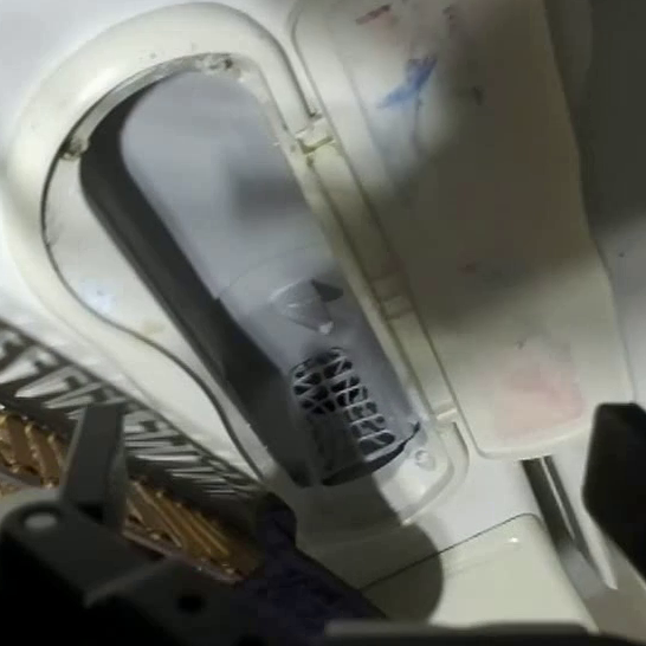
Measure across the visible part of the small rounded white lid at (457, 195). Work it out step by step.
Actual span ≈ 8.6 cm
Endpoints: (379, 226), (577, 150)
Span in the image = √((577 - 379)² + (226 - 150)²) = 212 px
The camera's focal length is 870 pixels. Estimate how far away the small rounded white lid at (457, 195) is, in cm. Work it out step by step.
Distance = focal length · actual span / span in the image = 870 · 8.6 / 212 = 35.3 cm
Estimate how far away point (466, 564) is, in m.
0.560
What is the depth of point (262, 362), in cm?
42.6
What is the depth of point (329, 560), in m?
0.533
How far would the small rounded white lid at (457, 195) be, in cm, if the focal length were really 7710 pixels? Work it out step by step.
Distance = focal length · actual span / span in the image = 7710 · 8.6 / 212 = 312.8 cm
